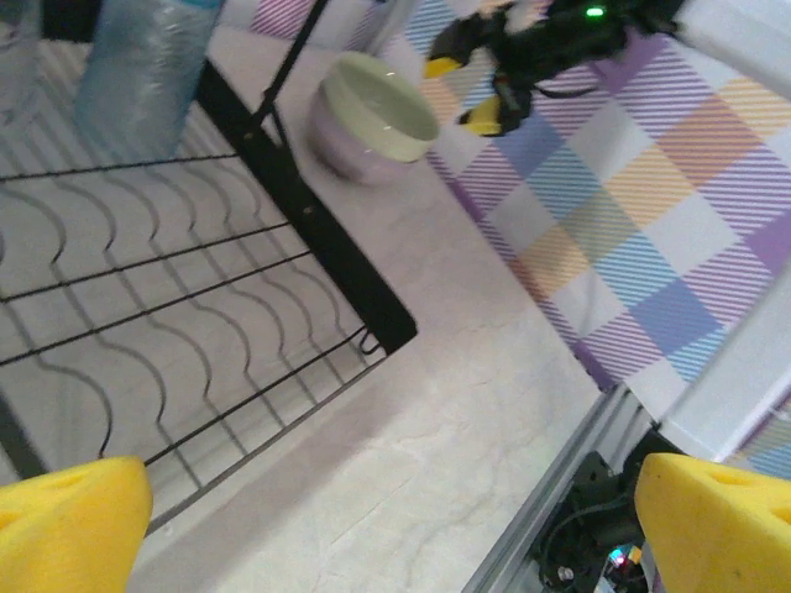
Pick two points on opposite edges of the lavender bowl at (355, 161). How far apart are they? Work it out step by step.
Physical size ~ 12.4 cm
Edge pixels: (310, 113), (391, 181)
Size in pixels = sqrt((391 - 310)**2 + (181 - 113)**2) = 106 px
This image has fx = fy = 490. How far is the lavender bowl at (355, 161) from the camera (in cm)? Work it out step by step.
Distance = focal length * physical size / size in pixels = 490 * 12.4 / 106 = 57.3 cm
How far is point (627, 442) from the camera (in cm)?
66.6
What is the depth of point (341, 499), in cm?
36.6
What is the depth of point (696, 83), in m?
0.631
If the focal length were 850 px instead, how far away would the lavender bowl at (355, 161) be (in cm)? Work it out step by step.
Distance = focal length * physical size / size in pixels = 850 * 12.4 / 106 = 99.4 cm
